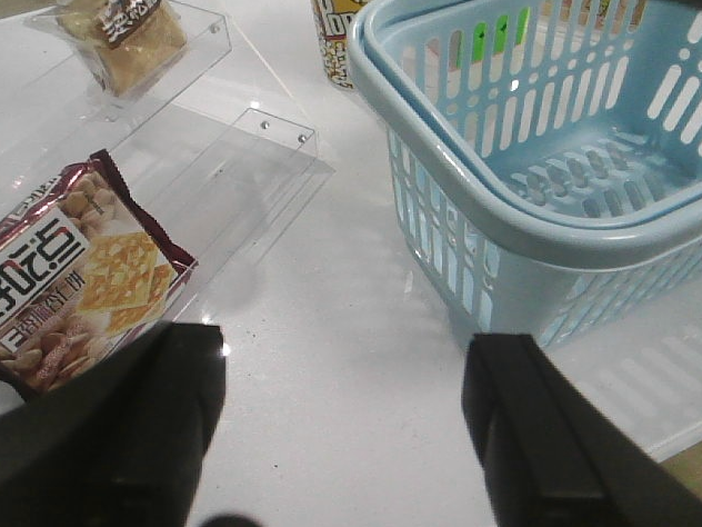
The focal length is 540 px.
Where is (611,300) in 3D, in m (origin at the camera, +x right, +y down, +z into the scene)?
(0.167, 0.024, 0.354)

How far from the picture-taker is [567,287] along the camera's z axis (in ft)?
0.935

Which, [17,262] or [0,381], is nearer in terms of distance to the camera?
[17,262]

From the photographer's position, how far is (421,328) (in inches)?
16.26

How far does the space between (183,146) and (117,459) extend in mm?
517

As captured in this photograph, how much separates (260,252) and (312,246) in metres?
0.045

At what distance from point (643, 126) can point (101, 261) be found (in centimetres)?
47.4

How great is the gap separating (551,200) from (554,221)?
0.258m

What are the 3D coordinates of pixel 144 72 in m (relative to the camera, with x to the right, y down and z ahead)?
(-0.157, -0.145, 0.413)

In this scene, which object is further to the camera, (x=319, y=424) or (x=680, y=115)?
(x=680, y=115)

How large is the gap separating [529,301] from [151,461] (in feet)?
0.849

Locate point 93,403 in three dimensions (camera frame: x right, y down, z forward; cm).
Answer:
(-3.7, 2.0, 8.0)

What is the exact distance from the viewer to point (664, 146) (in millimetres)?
488

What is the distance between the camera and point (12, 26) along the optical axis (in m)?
0.714

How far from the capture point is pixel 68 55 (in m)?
0.666

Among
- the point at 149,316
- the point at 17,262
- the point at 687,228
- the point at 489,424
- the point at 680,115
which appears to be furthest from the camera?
the point at 680,115

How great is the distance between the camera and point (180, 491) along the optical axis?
0.083m

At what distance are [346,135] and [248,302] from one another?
0.210 m

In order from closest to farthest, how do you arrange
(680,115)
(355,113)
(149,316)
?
(149,316), (680,115), (355,113)

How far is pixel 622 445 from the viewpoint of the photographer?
0.078 m

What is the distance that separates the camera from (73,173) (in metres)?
0.350

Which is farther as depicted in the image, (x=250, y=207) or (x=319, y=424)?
(x=250, y=207)

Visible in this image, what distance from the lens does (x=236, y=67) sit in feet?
2.064
